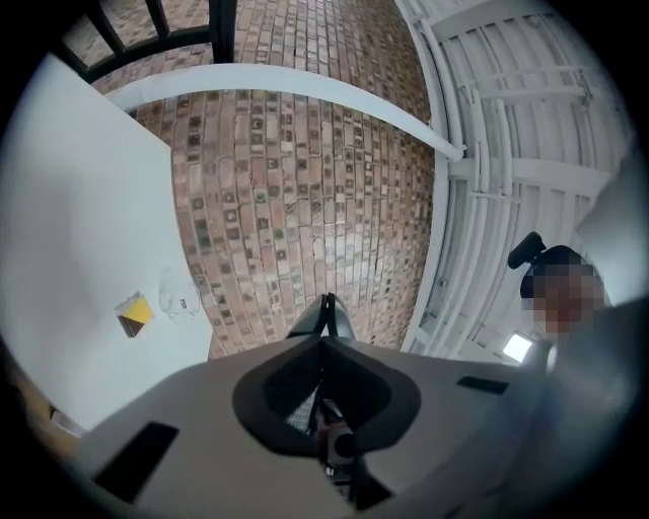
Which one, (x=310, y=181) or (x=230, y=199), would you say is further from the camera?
(x=310, y=181)

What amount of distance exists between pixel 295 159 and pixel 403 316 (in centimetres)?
181.7

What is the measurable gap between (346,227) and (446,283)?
202.2 centimetres

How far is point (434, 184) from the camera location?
1200 mm

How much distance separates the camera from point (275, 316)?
0.878 m

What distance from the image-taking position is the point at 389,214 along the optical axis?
104.3 cm

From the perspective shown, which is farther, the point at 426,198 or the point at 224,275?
the point at 426,198

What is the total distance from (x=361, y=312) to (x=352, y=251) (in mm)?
563

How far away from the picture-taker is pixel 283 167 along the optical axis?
0.669m

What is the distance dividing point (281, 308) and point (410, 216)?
3.927 feet

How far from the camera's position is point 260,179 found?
642 millimetres

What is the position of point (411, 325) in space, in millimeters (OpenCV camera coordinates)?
(1178, 928, 1772)

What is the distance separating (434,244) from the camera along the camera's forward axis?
1.445 m

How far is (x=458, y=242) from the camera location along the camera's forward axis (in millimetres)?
1675

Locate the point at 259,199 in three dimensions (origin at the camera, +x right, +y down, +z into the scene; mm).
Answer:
(-295, -267, 665)

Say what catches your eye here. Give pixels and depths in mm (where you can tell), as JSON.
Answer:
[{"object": "headset", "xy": [553, 273]}, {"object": "cup", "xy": [181, 297], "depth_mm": 484}]

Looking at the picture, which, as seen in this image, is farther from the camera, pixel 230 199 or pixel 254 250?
pixel 254 250

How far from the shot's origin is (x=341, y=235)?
0.916 metres
